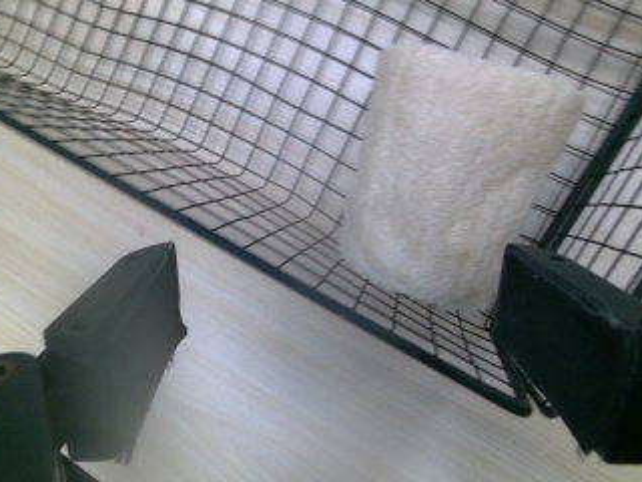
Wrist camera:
With the camera unmoved, the horizontal direction the basket near (209, 231) must move in to be centred is right.
Taking the basket near (209, 231) as reference, the white fuzzy roll appears on the right side in the photo.
